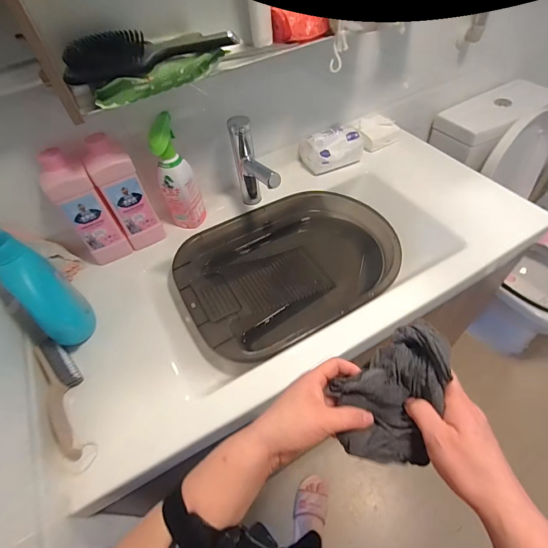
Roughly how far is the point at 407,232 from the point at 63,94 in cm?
69.3

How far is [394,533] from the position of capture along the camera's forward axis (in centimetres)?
107.1

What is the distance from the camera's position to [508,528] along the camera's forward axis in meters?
0.251

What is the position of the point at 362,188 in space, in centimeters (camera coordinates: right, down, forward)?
(22.6, -22.0, 84.9)

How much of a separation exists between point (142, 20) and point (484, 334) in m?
1.513

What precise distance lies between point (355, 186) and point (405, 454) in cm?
67.5

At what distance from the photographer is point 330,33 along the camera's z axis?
610 millimetres

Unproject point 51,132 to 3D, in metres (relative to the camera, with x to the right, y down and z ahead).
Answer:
(-0.424, -0.270, 0.631)

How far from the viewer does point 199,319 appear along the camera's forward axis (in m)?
0.617

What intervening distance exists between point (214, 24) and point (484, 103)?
37.30 inches

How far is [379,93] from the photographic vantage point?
0.921m

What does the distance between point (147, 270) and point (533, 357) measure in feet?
5.210

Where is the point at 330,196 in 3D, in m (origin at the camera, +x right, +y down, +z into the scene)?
(0.139, -0.189, 0.809)

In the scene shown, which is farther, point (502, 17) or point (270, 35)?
point (502, 17)

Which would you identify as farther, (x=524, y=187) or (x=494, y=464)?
(x=524, y=187)

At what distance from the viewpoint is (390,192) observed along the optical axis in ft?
2.691

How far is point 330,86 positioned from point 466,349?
136.1 centimetres

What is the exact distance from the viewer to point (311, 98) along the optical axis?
837 millimetres

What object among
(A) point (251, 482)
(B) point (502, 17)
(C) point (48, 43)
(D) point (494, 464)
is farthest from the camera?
(B) point (502, 17)

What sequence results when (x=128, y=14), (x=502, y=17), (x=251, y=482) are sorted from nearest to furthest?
(x=251, y=482), (x=128, y=14), (x=502, y=17)

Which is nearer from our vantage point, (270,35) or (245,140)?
(270,35)

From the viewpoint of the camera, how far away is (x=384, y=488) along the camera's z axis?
1158 millimetres

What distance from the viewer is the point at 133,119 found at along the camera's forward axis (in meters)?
0.647
